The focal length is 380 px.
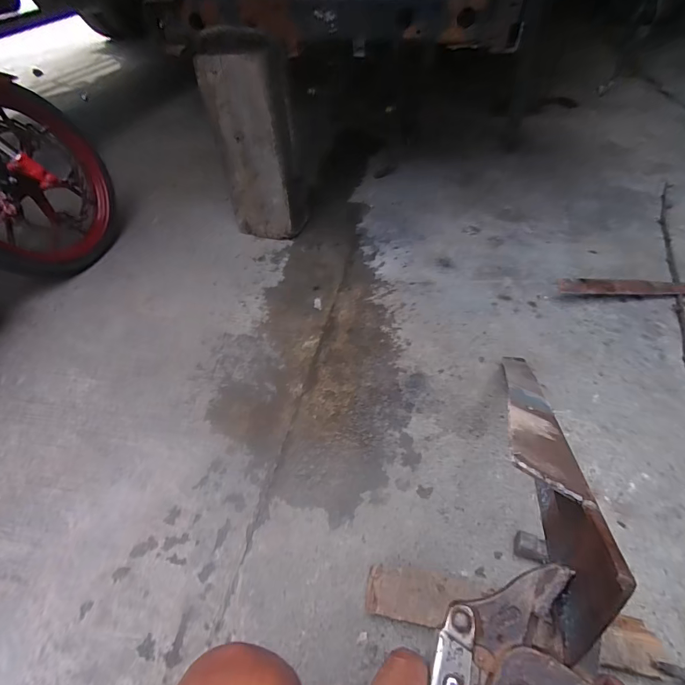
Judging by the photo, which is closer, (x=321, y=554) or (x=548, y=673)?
(x=548, y=673)

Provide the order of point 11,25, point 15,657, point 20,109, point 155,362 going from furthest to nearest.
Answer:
point 11,25
point 20,109
point 155,362
point 15,657

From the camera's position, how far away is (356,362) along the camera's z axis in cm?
92.5

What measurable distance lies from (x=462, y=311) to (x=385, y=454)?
18.18 inches

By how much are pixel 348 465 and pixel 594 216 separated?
4.117ft

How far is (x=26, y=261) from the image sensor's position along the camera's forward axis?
108.4 cm

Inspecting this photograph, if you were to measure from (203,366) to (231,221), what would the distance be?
0.704m

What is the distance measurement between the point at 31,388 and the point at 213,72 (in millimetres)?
927

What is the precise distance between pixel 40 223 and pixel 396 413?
46.00 inches

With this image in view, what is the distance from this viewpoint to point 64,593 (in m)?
0.615

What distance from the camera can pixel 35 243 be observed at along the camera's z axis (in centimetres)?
111.1

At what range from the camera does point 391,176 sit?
1.587m

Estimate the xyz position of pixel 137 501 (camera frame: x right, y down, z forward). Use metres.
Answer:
(-0.387, 0.299, 0.716)

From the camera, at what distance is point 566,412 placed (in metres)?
0.817

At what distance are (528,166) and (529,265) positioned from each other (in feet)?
2.470

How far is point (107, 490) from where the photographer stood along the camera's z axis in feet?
2.390

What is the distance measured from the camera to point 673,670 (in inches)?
19.23

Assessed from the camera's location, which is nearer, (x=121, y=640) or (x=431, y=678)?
(x=431, y=678)

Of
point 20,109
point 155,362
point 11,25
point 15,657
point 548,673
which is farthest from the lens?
point 11,25

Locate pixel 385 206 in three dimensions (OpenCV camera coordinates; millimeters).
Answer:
(160, -510, 1425)

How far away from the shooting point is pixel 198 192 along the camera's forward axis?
5.077ft

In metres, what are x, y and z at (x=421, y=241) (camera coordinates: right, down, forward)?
(0.259, -0.332, 1.250)
